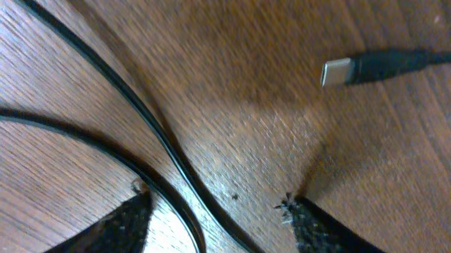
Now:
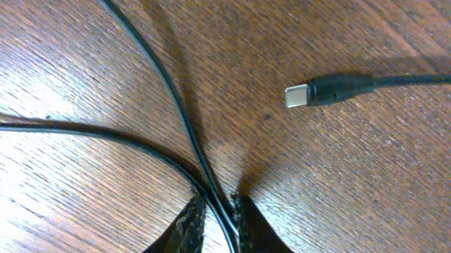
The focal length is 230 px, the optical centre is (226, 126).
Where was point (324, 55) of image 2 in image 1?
[274, 31]
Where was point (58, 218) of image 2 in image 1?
out of view
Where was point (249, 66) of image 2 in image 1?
[189, 21]
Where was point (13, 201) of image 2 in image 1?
out of view
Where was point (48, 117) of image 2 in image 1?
out of view
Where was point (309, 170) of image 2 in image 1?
[233, 151]
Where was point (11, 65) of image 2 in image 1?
out of view
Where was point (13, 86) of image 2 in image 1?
out of view
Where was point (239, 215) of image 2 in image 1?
on the gripper
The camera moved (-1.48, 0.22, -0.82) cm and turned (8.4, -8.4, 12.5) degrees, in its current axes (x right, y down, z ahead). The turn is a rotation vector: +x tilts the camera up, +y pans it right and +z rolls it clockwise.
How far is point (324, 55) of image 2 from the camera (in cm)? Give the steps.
Same point in image 1: (274, 31)
Lens distortion: small
Without the rotation = (274, 31) rotated by (-8.4, 8.4, -12.5) degrees = (289, 54)
Shift in x = 289 - 324 = -35 px
Pixels from centre = 289 - 226 = 63 px
Depth = (focal length * move right - pixels from centre * move ahead) / shift = (230 * (-1.48) - 63 * (-0.82)) / (-35) = (-340.4 - (-51.66)) / (-35) = -288.74 / (-35) = 8.2 cm
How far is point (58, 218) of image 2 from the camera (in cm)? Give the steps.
Same point in image 1: out of view, so can't triangulate
Depth: about 10.7 cm
